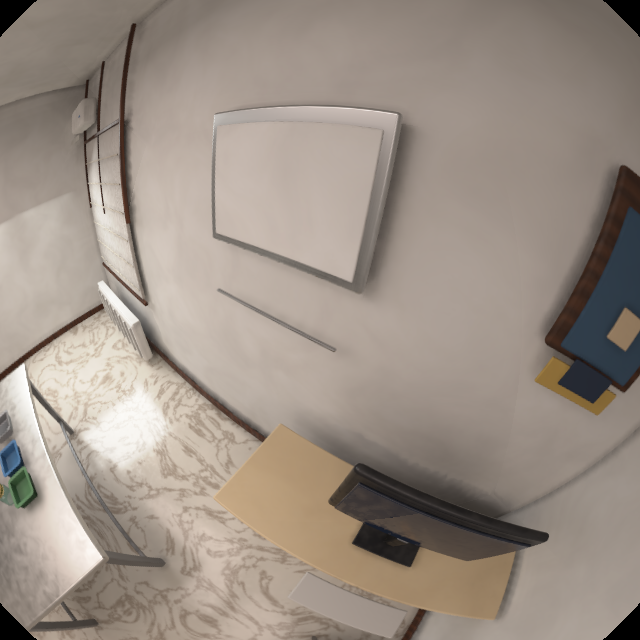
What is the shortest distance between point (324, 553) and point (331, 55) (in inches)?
60.78

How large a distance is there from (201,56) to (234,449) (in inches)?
88.81

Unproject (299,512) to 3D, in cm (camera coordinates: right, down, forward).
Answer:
(-7.7, 72.1, 77.6)

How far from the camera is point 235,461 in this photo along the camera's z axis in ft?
5.118

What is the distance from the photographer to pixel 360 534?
0.710m

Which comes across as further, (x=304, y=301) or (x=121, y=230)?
(x=121, y=230)

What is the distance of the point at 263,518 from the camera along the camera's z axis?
0.736 meters

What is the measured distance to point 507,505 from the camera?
838 millimetres

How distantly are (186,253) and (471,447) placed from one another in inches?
61.56

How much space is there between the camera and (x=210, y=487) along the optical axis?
1.366 m

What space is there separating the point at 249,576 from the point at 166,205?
2.139 meters

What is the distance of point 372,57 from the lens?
38.4 cm

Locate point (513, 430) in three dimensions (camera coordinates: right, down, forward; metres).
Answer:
(0.681, 0.389, 0.668)

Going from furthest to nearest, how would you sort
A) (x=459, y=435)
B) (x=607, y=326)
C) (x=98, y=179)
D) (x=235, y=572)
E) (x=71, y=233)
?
(x=71, y=233) → (x=98, y=179) → (x=235, y=572) → (x=459, y=435) → (x=607, y=326)

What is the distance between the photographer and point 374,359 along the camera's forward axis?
85.4cm

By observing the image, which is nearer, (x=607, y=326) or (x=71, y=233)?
(x=607, y=326)

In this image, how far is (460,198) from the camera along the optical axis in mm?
484

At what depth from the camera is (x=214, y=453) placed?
1574 mm

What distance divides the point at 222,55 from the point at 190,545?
2.432 meters

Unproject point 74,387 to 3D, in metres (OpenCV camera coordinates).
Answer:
(-2.377, 0.654, 1.623)

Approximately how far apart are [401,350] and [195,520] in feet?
5.336

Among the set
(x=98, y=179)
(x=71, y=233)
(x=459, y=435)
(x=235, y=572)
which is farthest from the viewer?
(x=71, y=233)

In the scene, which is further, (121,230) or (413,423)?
(121,230)
